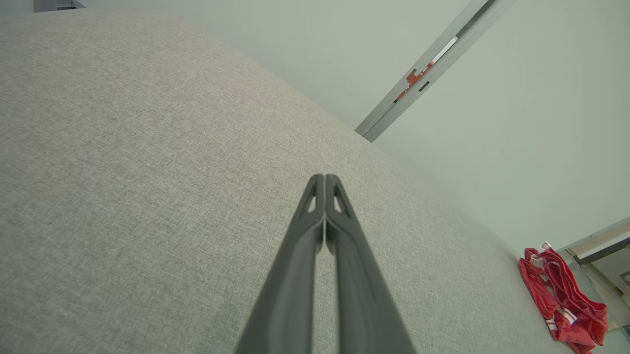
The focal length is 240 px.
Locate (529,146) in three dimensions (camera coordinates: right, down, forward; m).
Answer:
(0.677, -0.066, 0.741)

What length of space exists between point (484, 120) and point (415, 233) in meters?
0.582

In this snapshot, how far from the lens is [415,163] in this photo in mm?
843

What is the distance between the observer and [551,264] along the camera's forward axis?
47.2 centimetres

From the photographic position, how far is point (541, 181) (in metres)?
0.802

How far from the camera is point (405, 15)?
60.5cm

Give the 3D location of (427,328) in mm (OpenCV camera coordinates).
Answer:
(117, 169, 245)

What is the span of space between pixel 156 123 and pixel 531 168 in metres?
1.036

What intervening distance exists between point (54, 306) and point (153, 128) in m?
0.146

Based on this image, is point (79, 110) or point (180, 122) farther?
point (180, 122)

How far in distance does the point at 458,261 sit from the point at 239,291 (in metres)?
0.338

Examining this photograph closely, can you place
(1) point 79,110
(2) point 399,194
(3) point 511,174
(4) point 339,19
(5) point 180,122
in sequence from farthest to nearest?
(3) point 511,174
(4) point 339,19
(2) point 399,194
(5) point 180,122
(1) point 79,110

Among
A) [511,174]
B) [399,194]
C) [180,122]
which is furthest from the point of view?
[511,174]

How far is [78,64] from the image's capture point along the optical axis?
0.216 metres

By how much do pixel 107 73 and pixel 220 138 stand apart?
124 millimetres

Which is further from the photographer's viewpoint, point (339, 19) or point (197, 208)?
point (339, 19)

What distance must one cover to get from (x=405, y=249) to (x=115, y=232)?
294mm

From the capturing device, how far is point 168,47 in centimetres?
31.0

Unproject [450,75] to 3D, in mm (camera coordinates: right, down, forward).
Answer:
(376, -256, 667)

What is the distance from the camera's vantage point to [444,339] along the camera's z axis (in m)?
0.248

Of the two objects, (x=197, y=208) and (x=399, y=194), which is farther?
(x=399, y=194)

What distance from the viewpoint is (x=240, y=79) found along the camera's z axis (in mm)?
352

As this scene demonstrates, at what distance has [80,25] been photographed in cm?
25.5
